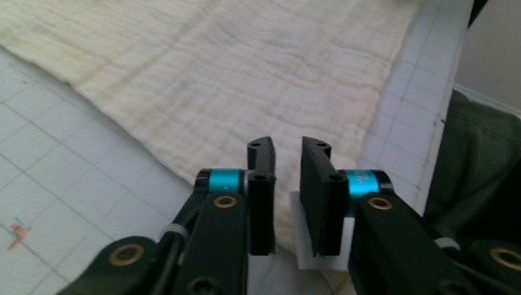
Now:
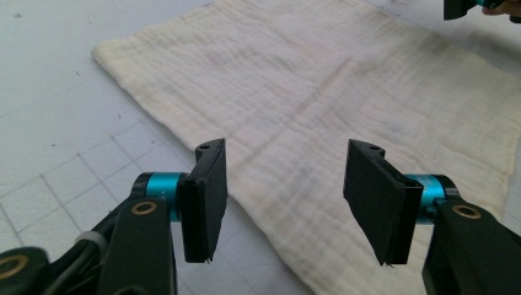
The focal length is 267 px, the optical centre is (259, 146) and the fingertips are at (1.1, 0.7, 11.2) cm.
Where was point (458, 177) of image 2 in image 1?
[344, 68]
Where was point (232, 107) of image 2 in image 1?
[114, 38]
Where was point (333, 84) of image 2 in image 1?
[221, 2]
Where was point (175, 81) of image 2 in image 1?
[46, 21]
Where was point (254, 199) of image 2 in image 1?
[126, 111]
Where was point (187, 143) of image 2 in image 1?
[58, 75]
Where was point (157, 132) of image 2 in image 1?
[31, 73]
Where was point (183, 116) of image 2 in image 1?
[56, 51]
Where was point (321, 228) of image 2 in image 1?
[199, 128]
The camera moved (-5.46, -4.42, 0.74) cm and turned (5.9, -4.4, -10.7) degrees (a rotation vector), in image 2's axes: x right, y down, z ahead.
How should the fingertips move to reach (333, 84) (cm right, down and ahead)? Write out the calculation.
Match in image 1: (221, 2)
Lens distortion: small
With the camera's turn undone = (221, 2) rotated by (-5.9, 4.4, 10.7) degrees = (266, 34)
Parallax in x = 266 - 333 = -67 px
Pixels from centre = 266 - 259 = 7 px
Depth = (focal length * move right - pixels from centre * move ahead) / parallax = (267 * (-5.46) - 7 * 0.74) / (-67) = (-1457.82 - 5.18) / (-67) = -1463 / (-67) = 21.8 cm
Right of the camera = (x - centre x) * depth / focal length = (333 - 259) * 21.8 / 267 = 6.0 cm
Down from the camera = (y - centre y) * depth / focal length = (84 - 146) * 21.8 / 267 = -5.1 cm
From the fingertips = (right, down, depth) - fingertips = (6.0, -5.1, 21.8) - (1.1, 0.7, 11.2) = (4.9, -5.8, 10.6) cm
Between the fingers? no
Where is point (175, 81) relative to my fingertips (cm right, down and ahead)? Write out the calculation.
Match in image 1: (46, 21)
Lens distortion: small
With the camera's turn undone = (46, 21) rotated by (-5.9, 4.4, 10.7) degrees = (108, 27)
Parallax in x = 108 - 175 = -67 px
Pixels from centre = 108 - 259 = -151 px
Depth = (focal length * move right - pixels from centre * move ahead) / parallax = (267 * (-5.46) - (-151) * 0.74) / (-67) = (-1457.82 - (-111.74)) / (-67) = -1346.08 / (-67) = 20.1 cm
Right of the camera = (x - centre x) * depth / focal length = (175 - 259) * 20.1 / 267 = -6.3 cm
Down from the camera = (y - centre y) * depth / focal length = (81 - 146) * 20.1 / 267 = -4.9 cm
From the fingertips = (right, down, depth) - fingertips = (-6.3, -4.9, 20.1) - (1.1, 0.7, 11.2) = (-7.4, -5.6, 8.9) cm
Between the fingers? no
